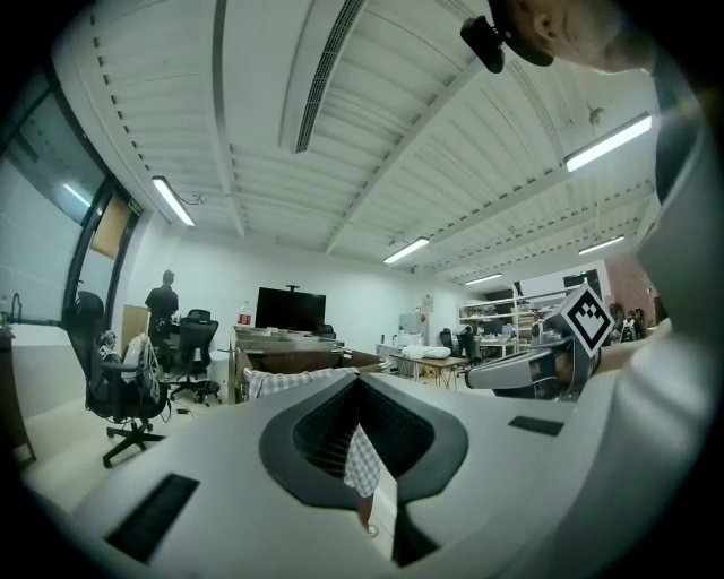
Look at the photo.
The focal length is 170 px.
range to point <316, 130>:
4.3 feet
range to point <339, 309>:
12.6 feet
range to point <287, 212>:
8.8 feet
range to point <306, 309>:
10.1 feet
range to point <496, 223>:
8.5 feet
